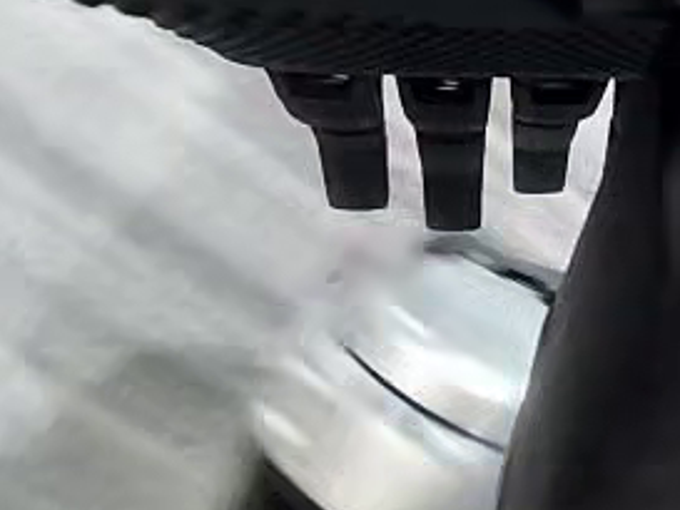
> Could you estimate how far the spot at (584, 473) is from the camera? No need to be exact.
The camera is 4 inches from the spot at (584, 473).
> Could you estimate how far the spot at (496, 60) is from the camera? No need to be exact.
The camera is 3 inches from the spot at (496, 60).
> Could you estimate how far the spot at (646, 369) is from the camera? No need to be exact.
The camera is 3 inches from the spot at (646, 369).
> Could you estimate how far the spot at (589, 424) is from the camera? No need to be exact.
The camera is 3 inches from the spot at (589, 424).
> Could you estimate how far the spot at (561, 456) is from the camera? No need to be exact.
The camera is 4 inches from the spot at (561, 456).
> Could you estimate how far the spot at (222, 279) is from the camera? No need to be exact.
The camera is 24 inches from the spot at (222, 279).
> What's the z-distance of the spot at (125, 108) from the camera? No need to be exact.
About 24 inches from the camera.
